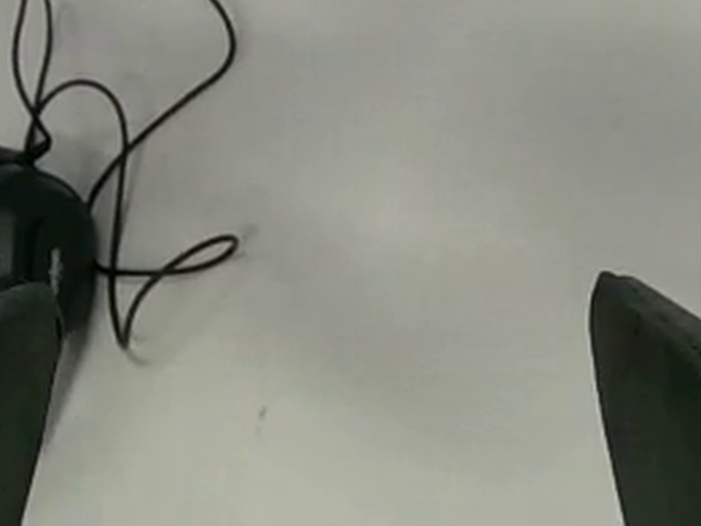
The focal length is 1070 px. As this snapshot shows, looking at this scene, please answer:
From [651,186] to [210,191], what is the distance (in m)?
0.220

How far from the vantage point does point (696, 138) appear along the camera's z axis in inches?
14.50

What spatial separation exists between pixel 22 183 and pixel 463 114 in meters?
0.218

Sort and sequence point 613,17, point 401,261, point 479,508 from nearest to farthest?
point 479,508
point 613,17
point 401,261

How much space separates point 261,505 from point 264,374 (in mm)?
54

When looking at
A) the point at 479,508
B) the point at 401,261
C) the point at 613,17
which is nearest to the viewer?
the point at 479,508

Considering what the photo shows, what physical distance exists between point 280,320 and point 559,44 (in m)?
0.164

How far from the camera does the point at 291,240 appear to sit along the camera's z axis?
1.539ft

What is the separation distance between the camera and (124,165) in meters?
0.552

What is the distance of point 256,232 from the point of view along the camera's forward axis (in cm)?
48.4

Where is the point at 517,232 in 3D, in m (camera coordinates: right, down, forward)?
(0.063, -0.012, 0.401)

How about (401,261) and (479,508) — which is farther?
(401,261)

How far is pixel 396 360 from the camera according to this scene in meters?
0.417

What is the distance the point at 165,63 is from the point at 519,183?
0.784 feet

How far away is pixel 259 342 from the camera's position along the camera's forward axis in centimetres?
46.3

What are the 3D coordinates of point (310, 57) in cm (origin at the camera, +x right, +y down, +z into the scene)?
(-1.9, -9.7, 49.7)

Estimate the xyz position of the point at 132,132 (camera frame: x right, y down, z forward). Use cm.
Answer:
(-11.5, -6.9, 55.9)

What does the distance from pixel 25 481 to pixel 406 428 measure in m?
0.276

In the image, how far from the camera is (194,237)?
19.94 inches

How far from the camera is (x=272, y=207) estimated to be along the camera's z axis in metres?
0.482

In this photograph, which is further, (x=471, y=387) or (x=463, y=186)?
(x=463, y=186)

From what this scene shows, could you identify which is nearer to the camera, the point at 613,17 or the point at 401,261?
the point at 613,17

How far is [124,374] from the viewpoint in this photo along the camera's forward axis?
50.7 cm
